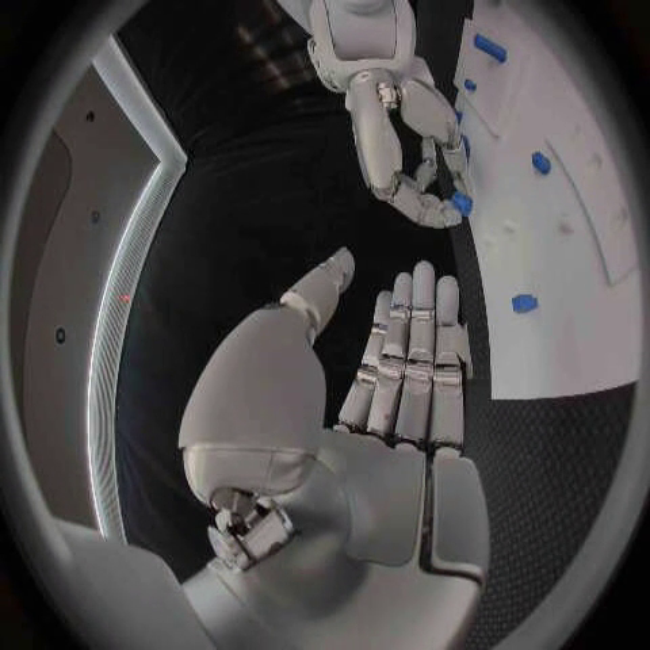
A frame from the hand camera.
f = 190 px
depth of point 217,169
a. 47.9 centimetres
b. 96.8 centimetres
b
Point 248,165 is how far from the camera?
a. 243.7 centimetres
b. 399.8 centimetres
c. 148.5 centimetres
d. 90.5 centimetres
d
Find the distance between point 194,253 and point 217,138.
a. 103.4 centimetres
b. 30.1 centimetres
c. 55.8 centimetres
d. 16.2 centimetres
a
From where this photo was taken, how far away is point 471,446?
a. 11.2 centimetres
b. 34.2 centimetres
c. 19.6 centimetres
c
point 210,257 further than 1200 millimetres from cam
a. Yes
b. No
b
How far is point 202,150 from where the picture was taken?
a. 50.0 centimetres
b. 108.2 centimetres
b
